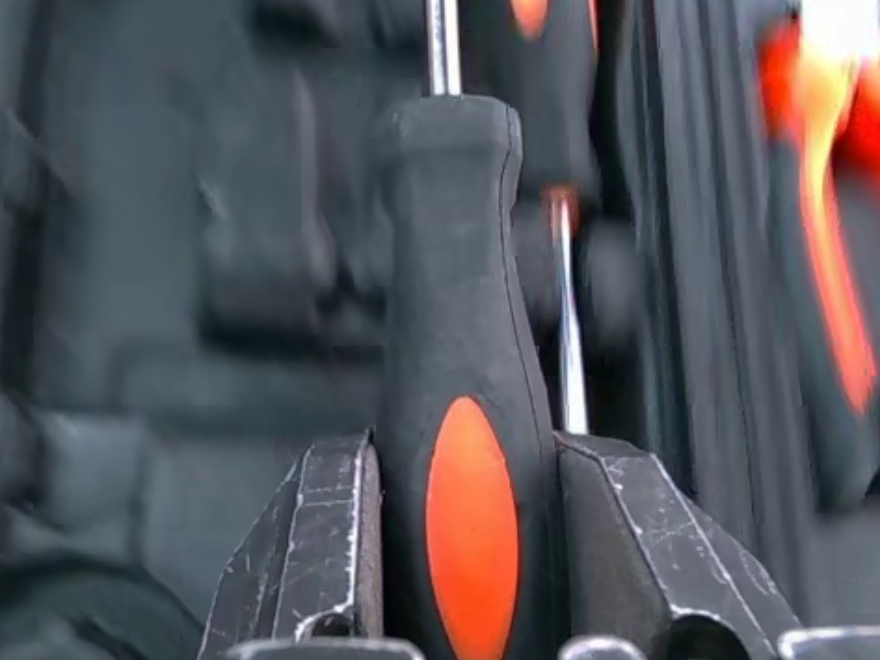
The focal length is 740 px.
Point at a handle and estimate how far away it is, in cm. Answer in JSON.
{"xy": [464, 434], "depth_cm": 8.3}
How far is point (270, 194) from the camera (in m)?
0.132
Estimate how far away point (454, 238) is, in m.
0.092
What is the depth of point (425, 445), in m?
0.084
